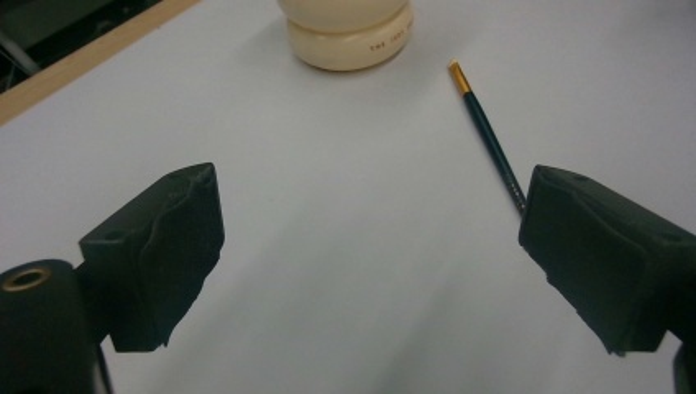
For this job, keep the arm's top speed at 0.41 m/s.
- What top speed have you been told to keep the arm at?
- 0.41 m/s
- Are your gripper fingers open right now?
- Yes, they're apart.
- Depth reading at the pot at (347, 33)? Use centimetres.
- 25.1 centimetres.
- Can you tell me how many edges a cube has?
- 12 edges
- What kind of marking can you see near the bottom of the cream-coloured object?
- Small dark printed lettering
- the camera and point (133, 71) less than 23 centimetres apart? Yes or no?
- No.
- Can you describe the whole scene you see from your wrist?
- My two dark gripper fingers are open above a white surface. A cream-coloured rounded object, cut off by the top of the view, stands on the surface, and a thin dark stick with a gold-coloured end lies to its right. A light wooden edge runs along the upper left, with a dark area beyond it.
